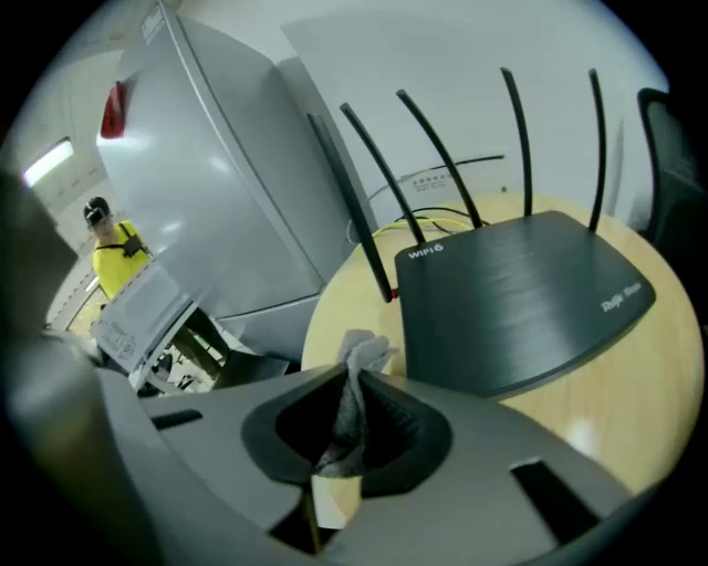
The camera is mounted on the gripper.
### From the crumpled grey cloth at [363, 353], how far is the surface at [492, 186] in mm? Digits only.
500

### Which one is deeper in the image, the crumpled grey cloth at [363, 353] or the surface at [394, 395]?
crumpled grey cloth at [363, 353]

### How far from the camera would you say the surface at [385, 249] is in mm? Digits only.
315

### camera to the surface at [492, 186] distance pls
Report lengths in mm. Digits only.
320

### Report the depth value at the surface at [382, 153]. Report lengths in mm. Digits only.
391

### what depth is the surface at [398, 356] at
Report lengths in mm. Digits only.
152

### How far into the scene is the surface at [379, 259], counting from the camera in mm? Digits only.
163

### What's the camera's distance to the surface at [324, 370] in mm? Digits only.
95

